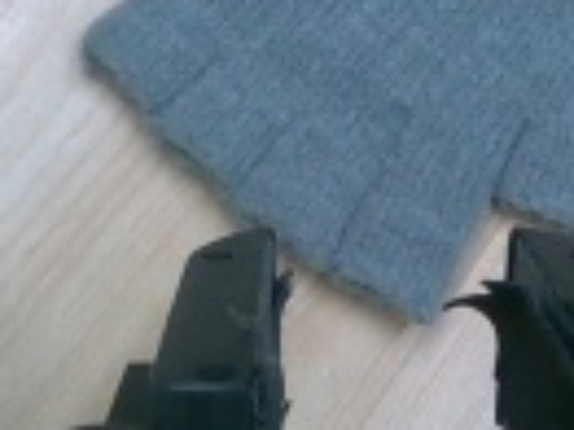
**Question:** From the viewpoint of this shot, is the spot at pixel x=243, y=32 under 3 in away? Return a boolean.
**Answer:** false

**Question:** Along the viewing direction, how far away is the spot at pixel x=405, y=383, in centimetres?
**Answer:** Somewhere near 19.7 cm.

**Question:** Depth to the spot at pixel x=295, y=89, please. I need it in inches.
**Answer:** Close to 8.1 in.

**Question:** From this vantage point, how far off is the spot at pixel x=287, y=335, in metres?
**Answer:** Approximately 0.196 m.

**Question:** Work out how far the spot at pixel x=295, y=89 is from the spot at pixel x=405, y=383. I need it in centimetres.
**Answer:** ~6.6 cm

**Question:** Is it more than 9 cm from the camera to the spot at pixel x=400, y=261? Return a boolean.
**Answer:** true

